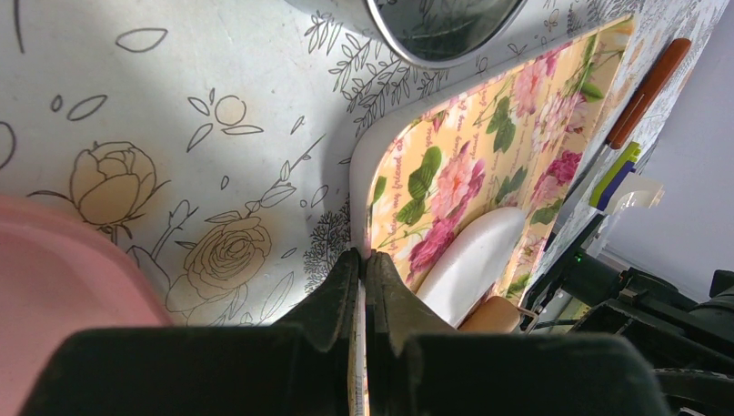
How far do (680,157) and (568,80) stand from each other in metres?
0.612

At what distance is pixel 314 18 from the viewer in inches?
3.80

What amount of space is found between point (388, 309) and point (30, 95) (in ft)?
0.252

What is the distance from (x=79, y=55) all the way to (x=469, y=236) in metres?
0.189

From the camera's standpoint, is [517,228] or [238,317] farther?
[517,228]

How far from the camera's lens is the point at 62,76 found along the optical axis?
68 mm

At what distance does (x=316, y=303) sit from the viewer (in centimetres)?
9.0

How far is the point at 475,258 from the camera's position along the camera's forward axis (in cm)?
23.1

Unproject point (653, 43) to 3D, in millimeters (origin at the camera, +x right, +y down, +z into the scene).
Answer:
(248, -142, 332)

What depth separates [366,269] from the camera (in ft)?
0.406

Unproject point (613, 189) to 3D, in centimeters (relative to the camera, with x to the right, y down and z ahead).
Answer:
(30.0, -2.2, 46.8)

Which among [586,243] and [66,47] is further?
[586,243]

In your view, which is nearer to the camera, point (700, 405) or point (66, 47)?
point (66, 47)

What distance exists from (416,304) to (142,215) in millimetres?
66

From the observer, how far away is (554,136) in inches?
10.30

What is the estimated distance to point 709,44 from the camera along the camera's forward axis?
0.560 m

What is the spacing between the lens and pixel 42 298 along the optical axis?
0.081m

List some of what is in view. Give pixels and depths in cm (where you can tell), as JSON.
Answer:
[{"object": "round silver tin", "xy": [439, 21]}, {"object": "flat white dumpling wrapper", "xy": [471, 262], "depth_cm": 23.1}]
